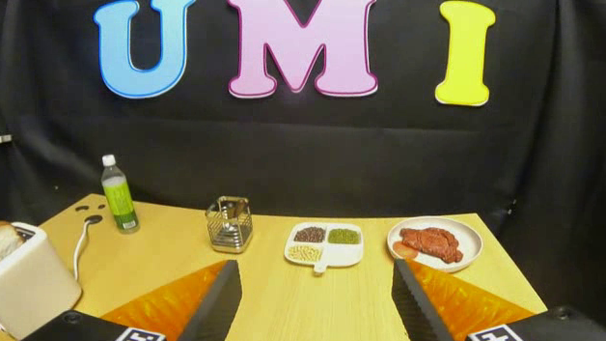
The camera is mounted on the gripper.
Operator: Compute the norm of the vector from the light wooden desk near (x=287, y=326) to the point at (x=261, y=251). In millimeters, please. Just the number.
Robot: 239
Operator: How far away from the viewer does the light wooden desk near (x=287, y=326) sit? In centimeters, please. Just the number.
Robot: 44.0
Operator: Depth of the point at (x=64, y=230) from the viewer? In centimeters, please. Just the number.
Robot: 66.6
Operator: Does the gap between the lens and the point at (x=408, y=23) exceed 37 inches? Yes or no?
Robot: no
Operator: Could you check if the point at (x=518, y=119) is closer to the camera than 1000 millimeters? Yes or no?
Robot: yes
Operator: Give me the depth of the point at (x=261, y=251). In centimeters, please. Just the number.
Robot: 65.5
